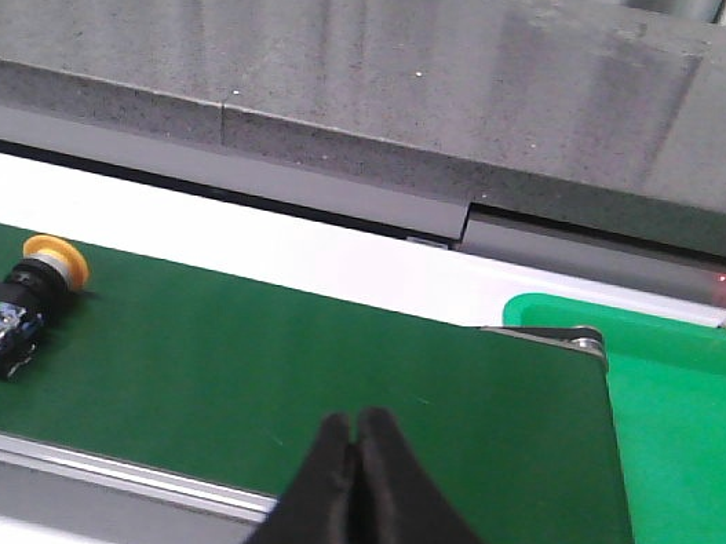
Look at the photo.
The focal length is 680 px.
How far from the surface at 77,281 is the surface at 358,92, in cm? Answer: About 33.0 cm
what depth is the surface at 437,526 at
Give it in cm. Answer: About 7.9 cm
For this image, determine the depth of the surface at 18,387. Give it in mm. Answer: About 334 mm
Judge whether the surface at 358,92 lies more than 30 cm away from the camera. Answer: Yes
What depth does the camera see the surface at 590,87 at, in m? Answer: About 0.726 m
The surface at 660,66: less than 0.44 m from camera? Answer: No
